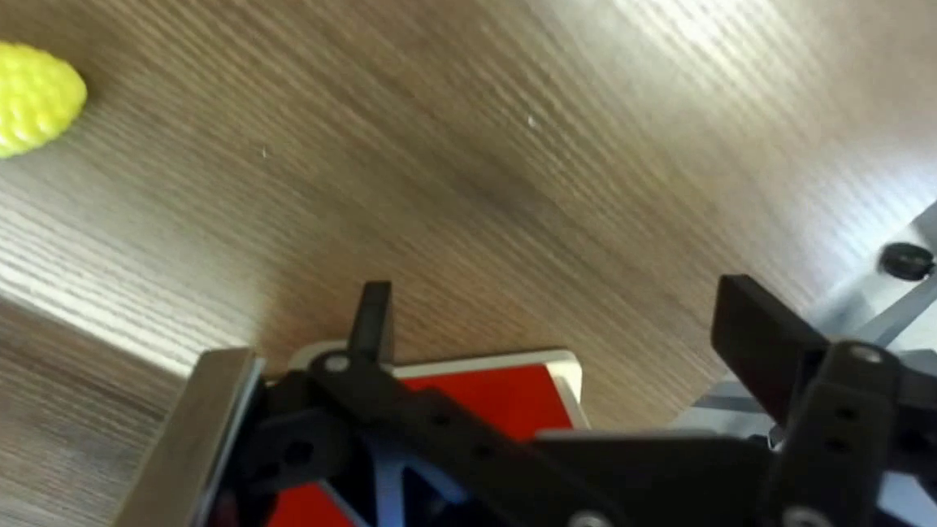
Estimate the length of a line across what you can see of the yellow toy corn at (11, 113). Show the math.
True size ≈ 3.0 cm
Opposite edges: (11, 44), (11, 154)
Apparent size = 154 - 44 = 110 px
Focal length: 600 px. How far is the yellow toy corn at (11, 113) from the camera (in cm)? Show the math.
Depth = focal length * true size / apparent size = 600 * 3.0 / 110 = 16.4 cm
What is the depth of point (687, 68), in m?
0.21
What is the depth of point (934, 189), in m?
0.24
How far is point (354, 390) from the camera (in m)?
0.10
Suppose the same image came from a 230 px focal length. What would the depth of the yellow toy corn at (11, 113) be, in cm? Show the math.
Depth = focal length * true size / apparent size = 230 * 3.0 / 110 = 6.3 cm
